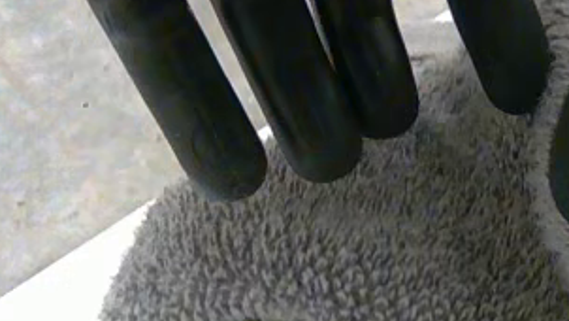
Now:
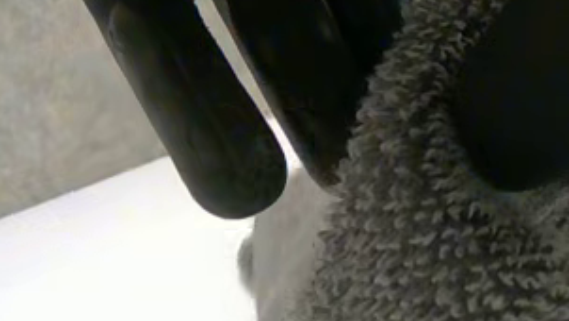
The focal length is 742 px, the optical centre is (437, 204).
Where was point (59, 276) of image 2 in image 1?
out of view
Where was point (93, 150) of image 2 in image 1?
out of view
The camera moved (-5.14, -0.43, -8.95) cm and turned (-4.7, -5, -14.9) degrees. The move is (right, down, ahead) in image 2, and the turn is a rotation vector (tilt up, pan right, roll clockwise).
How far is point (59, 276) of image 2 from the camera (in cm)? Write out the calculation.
Same point in image 1: out of view, so can't triangulate
Depth ≈ 48.0 cm
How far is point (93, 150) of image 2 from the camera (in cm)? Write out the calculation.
Same point in image 1: out of view, so can't triangulate
Depth ≈ 62.4 cm
